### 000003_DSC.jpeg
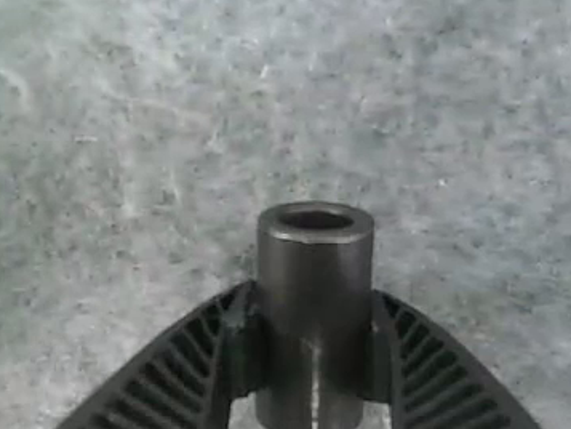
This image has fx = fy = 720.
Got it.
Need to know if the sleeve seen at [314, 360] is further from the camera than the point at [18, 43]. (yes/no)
no
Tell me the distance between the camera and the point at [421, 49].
Roughly 5.5 inches.
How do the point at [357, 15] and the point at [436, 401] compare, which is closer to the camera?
Looks like the point at [436, 401].
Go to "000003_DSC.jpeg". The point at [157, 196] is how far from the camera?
Maybe 5.8 inches.
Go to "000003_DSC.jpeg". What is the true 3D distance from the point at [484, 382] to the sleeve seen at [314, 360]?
They're about 1.2 inches apart.
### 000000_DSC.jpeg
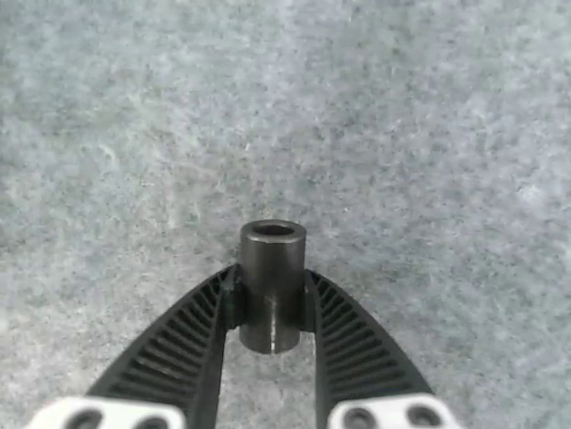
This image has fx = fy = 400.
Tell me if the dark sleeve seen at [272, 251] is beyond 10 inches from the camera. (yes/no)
no
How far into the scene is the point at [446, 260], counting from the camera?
Somewhere near 5.5 inches.
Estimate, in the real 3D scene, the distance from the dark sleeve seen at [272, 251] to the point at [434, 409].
roughly 2.3 inches
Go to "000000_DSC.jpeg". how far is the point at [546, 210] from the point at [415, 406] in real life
Roughly 3.8 inches.
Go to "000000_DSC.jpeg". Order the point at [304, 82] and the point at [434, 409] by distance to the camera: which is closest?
the point at [434, 409]
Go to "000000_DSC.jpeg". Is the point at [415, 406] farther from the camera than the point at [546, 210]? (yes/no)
no
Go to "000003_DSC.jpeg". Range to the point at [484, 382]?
Depth: 4.0 inches.
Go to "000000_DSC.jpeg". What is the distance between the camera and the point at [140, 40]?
The camera is 5.8 inches from the point at [140, 40].
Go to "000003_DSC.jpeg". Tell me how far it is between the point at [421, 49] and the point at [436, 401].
Best guess: 2.8 inches.
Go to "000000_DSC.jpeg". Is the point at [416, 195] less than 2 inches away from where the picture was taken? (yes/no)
no
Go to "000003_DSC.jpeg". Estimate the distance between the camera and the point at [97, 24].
Maybe 5.8 inches.
